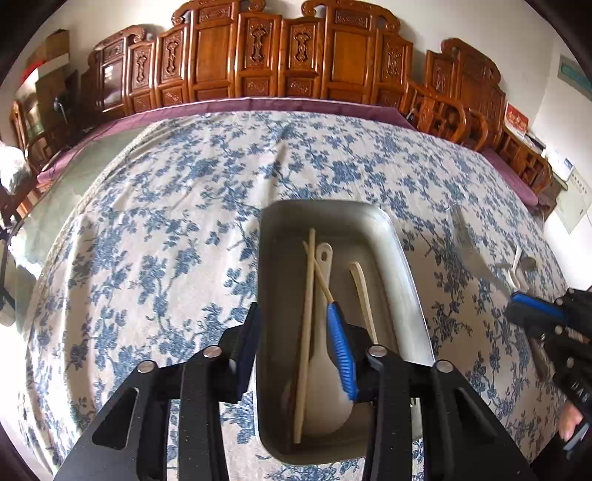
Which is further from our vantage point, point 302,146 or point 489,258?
point 302,146

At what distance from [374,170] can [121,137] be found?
651 millimetres

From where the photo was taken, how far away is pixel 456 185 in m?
0.365

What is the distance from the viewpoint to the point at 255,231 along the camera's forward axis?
25.2 centimetres

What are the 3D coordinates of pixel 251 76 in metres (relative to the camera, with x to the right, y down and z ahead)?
(-0.223, -0.884, 0.883)

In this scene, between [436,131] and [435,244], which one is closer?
[435,244]

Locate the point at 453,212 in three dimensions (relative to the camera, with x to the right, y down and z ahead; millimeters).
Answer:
(262, -65, 308)

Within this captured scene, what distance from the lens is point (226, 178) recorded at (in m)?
0.312

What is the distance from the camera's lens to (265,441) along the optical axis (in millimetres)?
94

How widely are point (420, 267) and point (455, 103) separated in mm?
780

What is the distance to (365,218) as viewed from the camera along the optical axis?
220 millimetres

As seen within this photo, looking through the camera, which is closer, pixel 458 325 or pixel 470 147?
pixel 458 325

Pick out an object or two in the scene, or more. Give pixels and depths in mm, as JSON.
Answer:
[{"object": "grey metal tray", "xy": [400, 259], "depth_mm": 179}]

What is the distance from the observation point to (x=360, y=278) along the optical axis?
0.683ft

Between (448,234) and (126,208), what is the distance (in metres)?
0.475

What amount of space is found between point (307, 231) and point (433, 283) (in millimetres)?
156

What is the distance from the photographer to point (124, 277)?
0.662 ft

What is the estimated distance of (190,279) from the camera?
0.210 m
